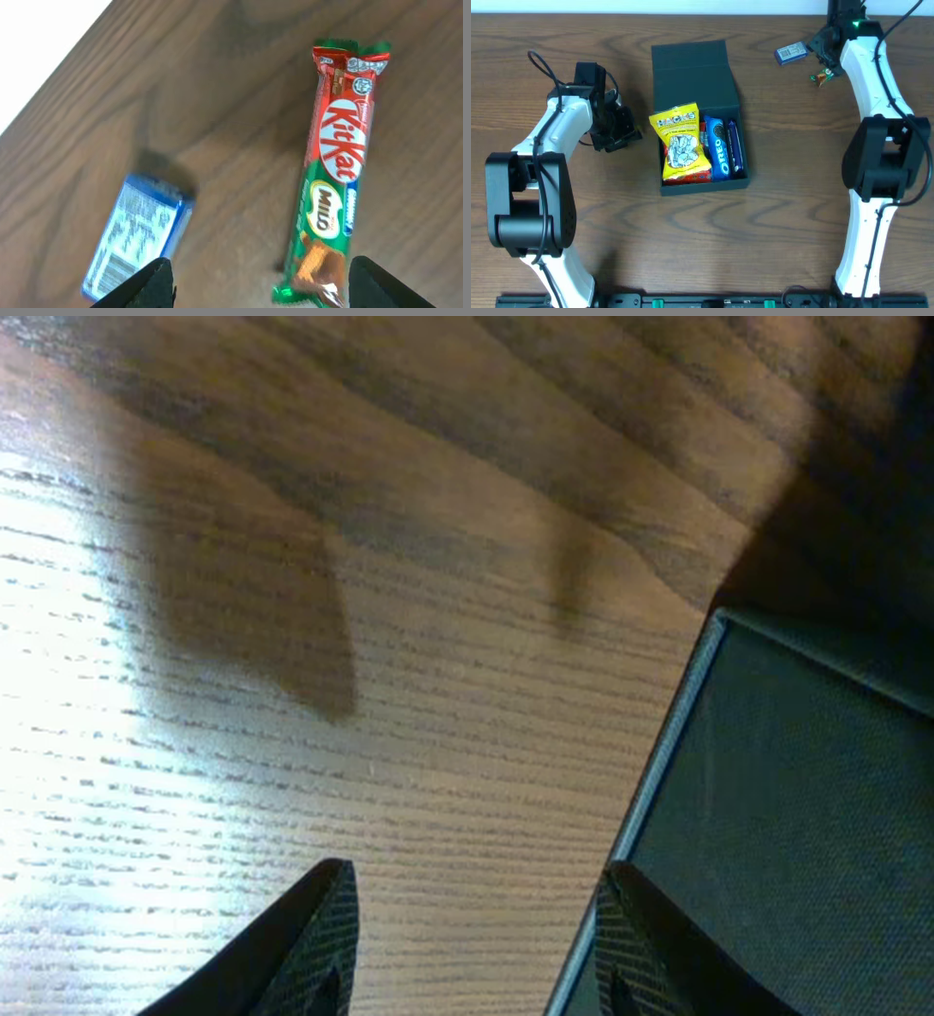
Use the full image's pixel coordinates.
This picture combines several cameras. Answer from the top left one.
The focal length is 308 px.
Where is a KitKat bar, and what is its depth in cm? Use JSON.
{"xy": [333, 180], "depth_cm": 15.0}
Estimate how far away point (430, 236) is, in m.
0.157
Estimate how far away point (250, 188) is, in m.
0.178
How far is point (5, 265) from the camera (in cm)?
21.4
